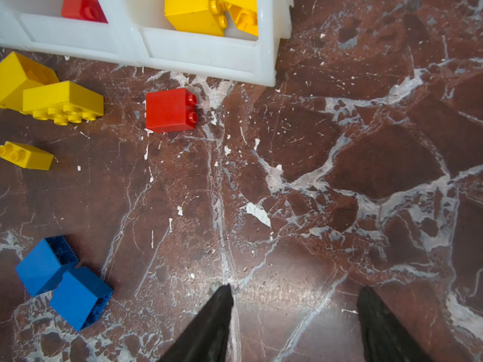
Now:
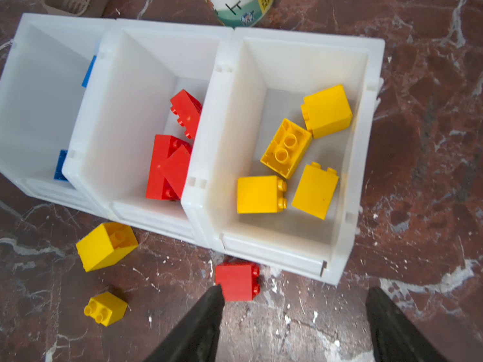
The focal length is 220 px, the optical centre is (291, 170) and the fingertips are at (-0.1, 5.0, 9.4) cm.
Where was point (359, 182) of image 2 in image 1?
out of view
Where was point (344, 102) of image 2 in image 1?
out of view
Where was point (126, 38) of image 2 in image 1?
out of view
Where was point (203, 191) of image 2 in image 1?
out of view
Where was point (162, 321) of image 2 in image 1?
[92, 168]
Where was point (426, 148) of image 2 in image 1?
out of view
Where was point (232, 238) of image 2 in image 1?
[155, 34]
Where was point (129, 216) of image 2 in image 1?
[42, 36]
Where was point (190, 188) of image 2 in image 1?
out of view
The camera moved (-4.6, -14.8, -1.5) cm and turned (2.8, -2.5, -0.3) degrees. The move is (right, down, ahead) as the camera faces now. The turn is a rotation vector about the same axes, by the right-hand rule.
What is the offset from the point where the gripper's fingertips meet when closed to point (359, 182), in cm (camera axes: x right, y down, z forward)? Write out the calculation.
In image 1: out of view, so can't triangulate
Depth ~ 15.0 cm
Right of the camera = (x - centre x) * depth / focal length = (359 - 291) * 15.0 / 220 = 4.6 cm
Down from the camera = (y - centre y) * depth / focal length = (182 - 170) * 15.0 / 220 = 0.8 cm
Offset = (right, down, depth) - fingertips = (4.6, 0.8, 15.0) - (-0.1, 5.0, 9.4) = (4.7, -4.2, 5.6) cm
Would closing now pinch that exact spot? no
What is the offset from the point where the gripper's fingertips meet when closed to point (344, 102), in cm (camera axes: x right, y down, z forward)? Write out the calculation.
In image 1: out of view, so can't triangulate
Depth ~ 20.4 cm
Right of the camera ~ 4.9 cm
Down from the camera ~ -5.9 cm
Offset = (right, down, depth) - fingertips = (4.9, -5.9, 20.4) - (-0.1, 5.0, 9.4) = (5.0, -10.9, 11.0) cm
Would closing now pinch that exact spot? no
